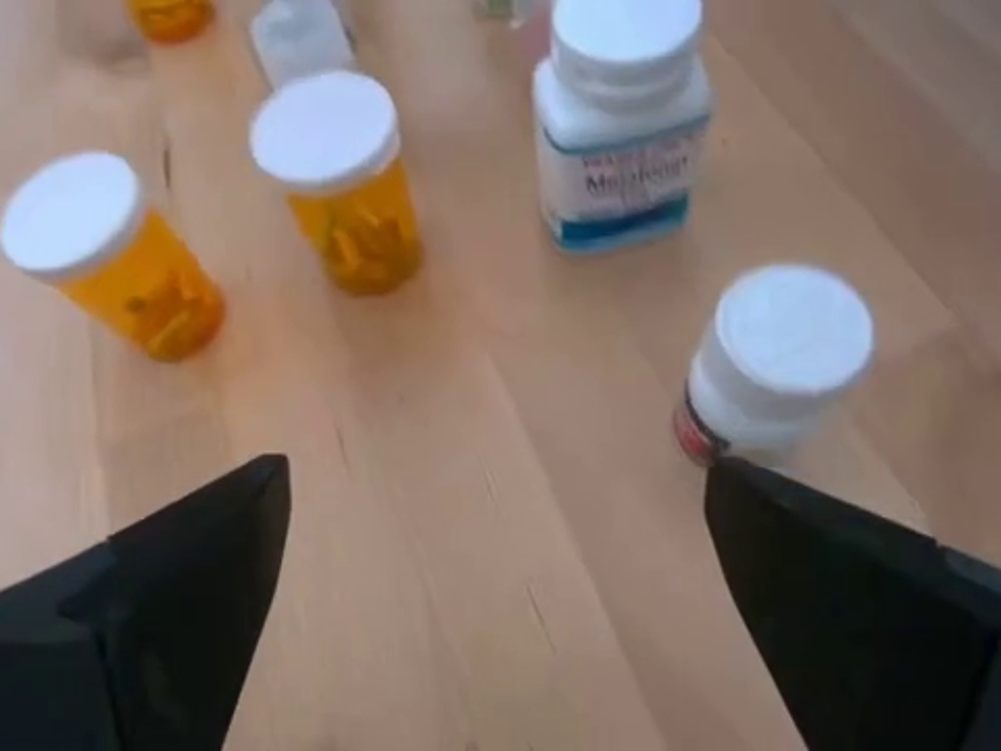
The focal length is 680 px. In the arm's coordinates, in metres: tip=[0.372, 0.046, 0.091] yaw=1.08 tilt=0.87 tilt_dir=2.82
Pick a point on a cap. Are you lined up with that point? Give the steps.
Cap: pixel (789, 341)
Where the gripper would land, going straight down: (549, 595)
Offset right in the picture ≈ 0.060 m
Offset up in the picture ≈ 0.041 m
Picture right, in the arm's axes = (cos(yaw), sin(yaw)) = (cos(1.08), sin(1.08)) = (0.471, 0.882)
Picture up, in the arm's axes = (-sin(yaw), cos(yaw)) = (-0.882, 0.471)
Move = offset right × picture right + offset up × picture up = 0.060 × (0.471, 0.882) + 0.041 × (-0.882, 0.471) = (-0.008, 0.072) m
New position = tip + move = (0.372, 0.046) + (-0.008, 0.072) = (0.364, 0.118) m
Distance to move = √((-0.008)² + 0.072²) = 0.072 m
Lined up (within 0.02 m)? 0.072 ≥ 0.02, so no
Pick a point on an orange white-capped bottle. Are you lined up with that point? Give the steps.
Orange white-capped bottle: pixel (88, 240)
Where the gripper would land, going straight down: (549, 595)
Offset right in the picture ≈ -0.121 m
Offset up in the picture ≈ 0.092 m
Picture right, in the arm's axes = (cos(yaw), sin(yaw)) = (cos(1.08), sin(1.08)) = (0.471, 0.882)
Picture up, in the arm's axes = (-sin(yaw), cos(yaw)) = (-0.882, 0.471)
Move = offset right × picture right + offset up × picture up = -0.121 × (0.471, 0.882) + 0.092 × (-0.882, 0.471) = (-0.138, -0.063) m
New position = tip + move = (0.372, 0.046) + (-0.138, -0.063) = (0.234, -0.017) m
Distance to move = √((-0.138)² + (-0.063)²) = 0.152 m
Lined up (within 0.02 m)? 0.152 ≥ 0.02, so no
